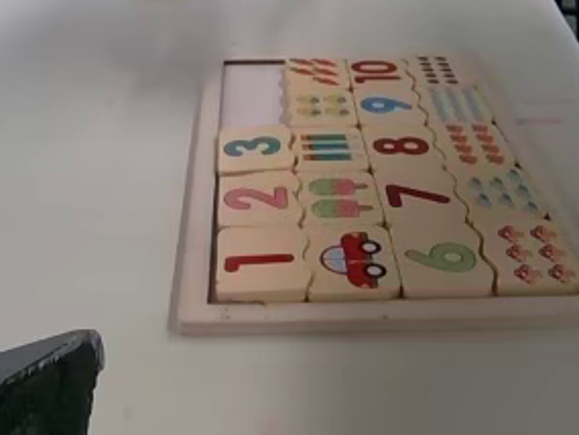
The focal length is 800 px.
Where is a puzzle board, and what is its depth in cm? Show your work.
Position in the image: (366, 198)
Edge pixels: (185, 197), (555, 189)
Apparent size = √((555 - 185)² + (197 - 189)²) = 370 px
Real size ≈ 13.3 cm
Depth = focal length · real size / apparent size = 800 · 13.3 / 370 = 28.8 cm
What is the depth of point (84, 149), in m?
0.310
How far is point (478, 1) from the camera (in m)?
0.463
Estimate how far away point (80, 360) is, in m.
0.093
